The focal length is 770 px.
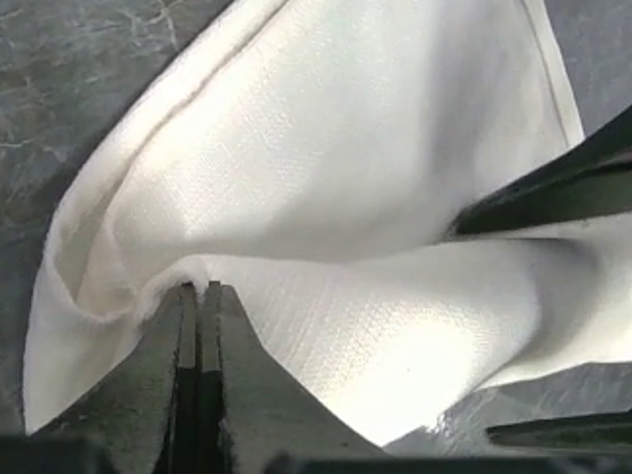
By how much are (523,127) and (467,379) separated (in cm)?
9.9

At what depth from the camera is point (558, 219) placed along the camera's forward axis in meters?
0.231

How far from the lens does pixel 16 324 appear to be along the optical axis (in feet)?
0.454

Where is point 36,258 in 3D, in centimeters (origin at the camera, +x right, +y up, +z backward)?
(-5.2, -0.4, -13.8)

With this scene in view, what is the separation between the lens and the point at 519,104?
0.255 m

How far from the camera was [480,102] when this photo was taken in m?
0.238

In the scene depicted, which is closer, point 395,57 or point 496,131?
point 395,57

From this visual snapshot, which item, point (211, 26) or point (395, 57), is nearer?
point (211, 26)

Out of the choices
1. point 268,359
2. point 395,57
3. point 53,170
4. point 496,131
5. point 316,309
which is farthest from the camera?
point 496,131

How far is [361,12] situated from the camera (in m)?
0.186

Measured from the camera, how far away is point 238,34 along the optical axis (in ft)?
0.523

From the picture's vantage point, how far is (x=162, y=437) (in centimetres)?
7.8

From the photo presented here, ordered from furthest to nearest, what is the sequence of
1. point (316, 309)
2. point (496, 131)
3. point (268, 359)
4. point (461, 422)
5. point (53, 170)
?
point (461, 422) > point (496, 131) > point (316, 309) > point (53, 170) > point (268, 359)

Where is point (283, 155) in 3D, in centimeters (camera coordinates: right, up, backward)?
(-0.8, 1.9, -17.9)

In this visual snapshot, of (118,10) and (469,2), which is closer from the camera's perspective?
(118,10)

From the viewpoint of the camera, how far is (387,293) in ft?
0.591

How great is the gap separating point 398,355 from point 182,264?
5.4cm

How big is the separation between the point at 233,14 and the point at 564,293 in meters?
0.130

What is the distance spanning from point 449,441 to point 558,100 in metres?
0.128

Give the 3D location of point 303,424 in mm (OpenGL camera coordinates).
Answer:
(-2, -20, -84)

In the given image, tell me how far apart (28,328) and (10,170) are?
3.1cm

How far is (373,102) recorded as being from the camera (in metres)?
0.198

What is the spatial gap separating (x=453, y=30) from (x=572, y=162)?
1.90 inches
